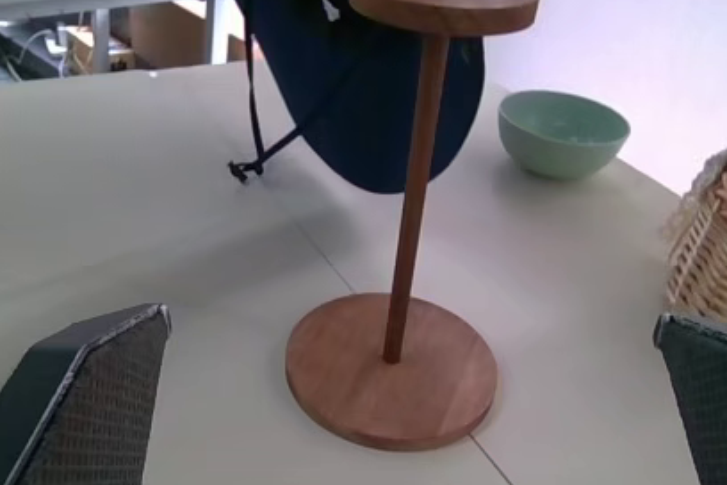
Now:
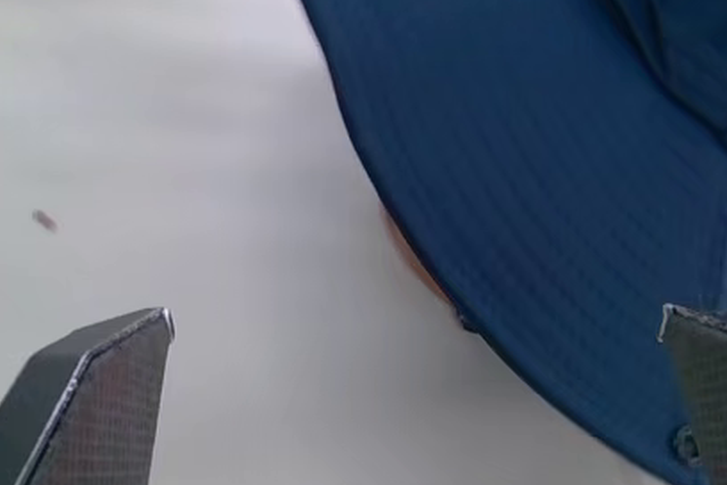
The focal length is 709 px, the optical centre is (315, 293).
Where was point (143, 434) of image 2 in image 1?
on the gripper
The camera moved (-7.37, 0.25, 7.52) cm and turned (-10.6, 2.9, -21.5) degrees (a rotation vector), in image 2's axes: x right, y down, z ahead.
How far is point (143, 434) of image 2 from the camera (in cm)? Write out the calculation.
Same point in image 1: it moves with the camera, so can't triangulate
Depth ≈ 9.0 cm
